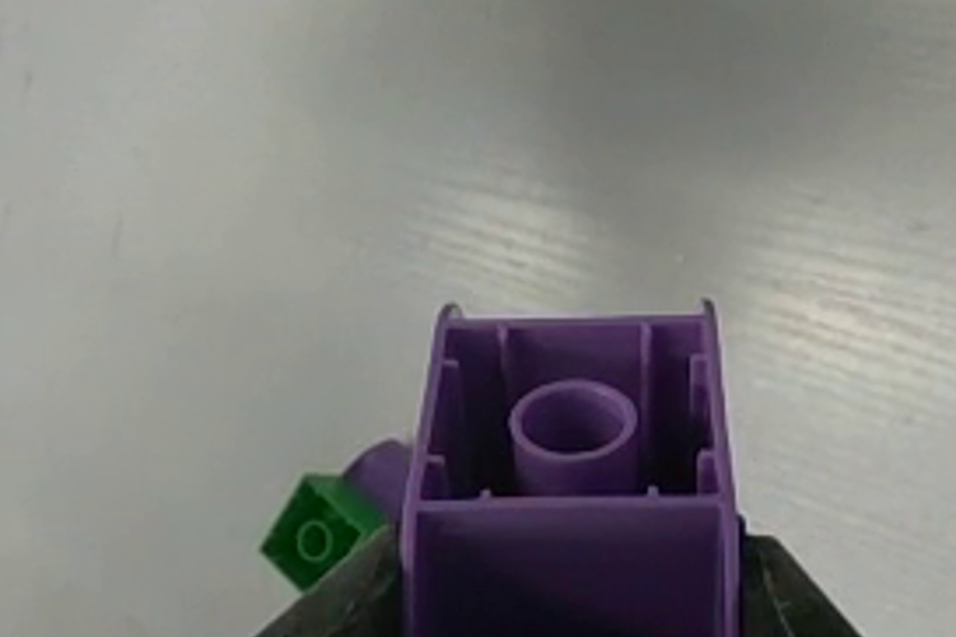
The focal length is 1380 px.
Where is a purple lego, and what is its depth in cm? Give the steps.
Location: (572, 512)
Edge pixels: (404, 558), (737, 558)
Size in pixels = 737 − 404 = 333 px
Real size ≈ 3.1 cm
Distance from the camera = focal length × real size / size in pixels = 1380 × 3.1 / 333 = 12.8 cm
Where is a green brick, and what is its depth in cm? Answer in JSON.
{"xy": [323, 523], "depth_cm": 44.3}
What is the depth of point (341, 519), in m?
0.445
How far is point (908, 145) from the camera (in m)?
0.411
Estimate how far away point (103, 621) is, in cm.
53.4
